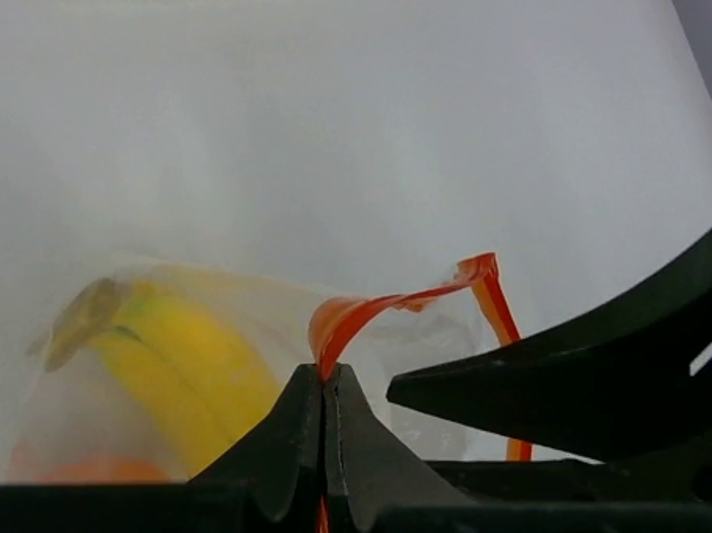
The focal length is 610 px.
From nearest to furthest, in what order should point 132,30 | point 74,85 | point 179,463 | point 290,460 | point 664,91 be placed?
1. point 290,460
2. point 179,463
3. point 74,85
4. point 132,30
5. point 664,91

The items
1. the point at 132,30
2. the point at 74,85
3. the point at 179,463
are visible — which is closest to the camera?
the point at 179,463

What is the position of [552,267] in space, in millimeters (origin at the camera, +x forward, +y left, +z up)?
(536, -168, -1)

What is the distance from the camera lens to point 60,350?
1.142ft

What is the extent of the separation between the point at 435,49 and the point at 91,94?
28.8 cm

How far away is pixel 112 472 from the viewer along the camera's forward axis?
0.34 meters

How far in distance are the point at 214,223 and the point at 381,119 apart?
6.58 inches

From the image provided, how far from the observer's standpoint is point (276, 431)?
9.8 cm

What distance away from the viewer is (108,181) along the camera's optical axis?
38.6 cm

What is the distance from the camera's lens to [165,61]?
0.42m

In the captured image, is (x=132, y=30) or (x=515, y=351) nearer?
(x=515, y=351)

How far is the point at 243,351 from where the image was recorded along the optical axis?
0.38 m

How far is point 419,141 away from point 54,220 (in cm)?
28.3

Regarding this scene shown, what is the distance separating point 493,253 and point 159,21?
1.006 feet

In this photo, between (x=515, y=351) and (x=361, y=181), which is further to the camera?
(x=361, y=181)

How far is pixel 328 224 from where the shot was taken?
1.474ft

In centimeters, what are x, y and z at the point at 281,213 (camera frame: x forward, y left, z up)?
(43.5, 5.3, 3.7)

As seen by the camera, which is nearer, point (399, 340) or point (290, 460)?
point (290, 460)

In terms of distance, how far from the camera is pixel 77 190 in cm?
37.6

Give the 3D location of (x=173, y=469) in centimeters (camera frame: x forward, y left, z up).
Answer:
(34.5, 10.6, -11.8)

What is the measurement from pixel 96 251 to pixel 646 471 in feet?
1.08

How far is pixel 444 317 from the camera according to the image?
461 mm

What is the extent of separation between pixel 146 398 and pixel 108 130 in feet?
0.58
